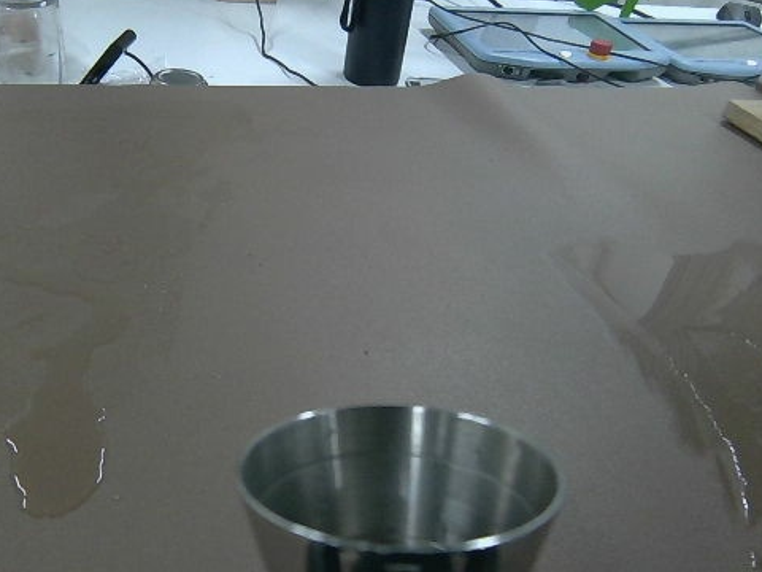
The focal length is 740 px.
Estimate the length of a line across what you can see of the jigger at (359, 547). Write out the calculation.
Real size ≈ 6.6 cm
Edge pixels: (259, 547), (537, 547)
Size in the image = 537 - 259 = 278 px
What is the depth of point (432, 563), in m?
0.155
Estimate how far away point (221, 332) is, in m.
0.336
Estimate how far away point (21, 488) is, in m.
0.257
